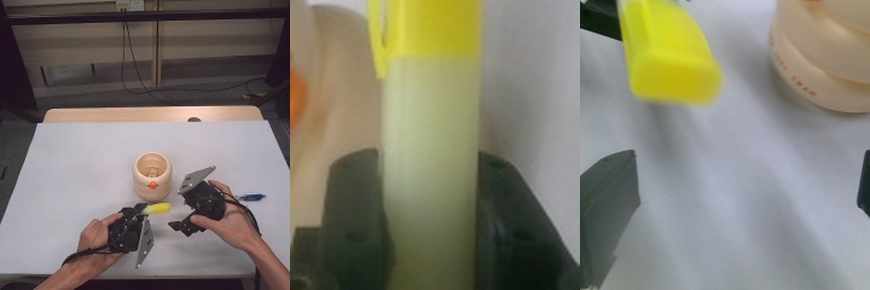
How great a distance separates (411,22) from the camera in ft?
0.284

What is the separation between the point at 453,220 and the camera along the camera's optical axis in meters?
0.089

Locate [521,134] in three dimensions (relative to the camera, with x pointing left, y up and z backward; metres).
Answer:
(-0.028, 0.003, -0.192)

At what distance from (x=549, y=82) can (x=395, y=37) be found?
11.2cm

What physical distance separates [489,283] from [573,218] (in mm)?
91

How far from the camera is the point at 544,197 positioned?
0.177 meters

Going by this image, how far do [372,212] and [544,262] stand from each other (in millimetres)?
26

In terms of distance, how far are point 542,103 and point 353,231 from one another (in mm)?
122

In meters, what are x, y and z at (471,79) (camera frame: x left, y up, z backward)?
(-0.005, 0.010, -0.090)

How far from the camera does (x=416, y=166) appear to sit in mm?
88

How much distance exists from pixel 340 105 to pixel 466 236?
0.266ft

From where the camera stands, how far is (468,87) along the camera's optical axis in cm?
8.9

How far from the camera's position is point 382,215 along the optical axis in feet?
0.290

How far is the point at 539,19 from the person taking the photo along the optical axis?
0.204m

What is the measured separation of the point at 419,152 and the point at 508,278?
23 millimetres

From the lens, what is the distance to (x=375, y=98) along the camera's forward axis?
166 millimetres

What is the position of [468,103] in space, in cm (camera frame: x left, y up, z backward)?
(-0.5, 0.6, -9.0)

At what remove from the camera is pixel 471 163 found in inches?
3.59
